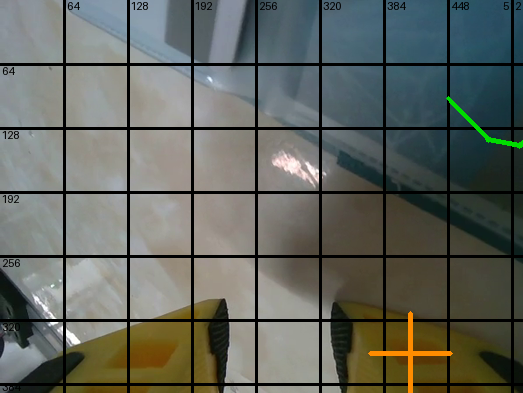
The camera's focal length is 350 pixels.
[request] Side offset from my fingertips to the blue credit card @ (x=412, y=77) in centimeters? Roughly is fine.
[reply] 2 centimeters to the right
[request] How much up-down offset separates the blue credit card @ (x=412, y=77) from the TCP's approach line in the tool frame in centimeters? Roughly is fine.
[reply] 6 centimeters up
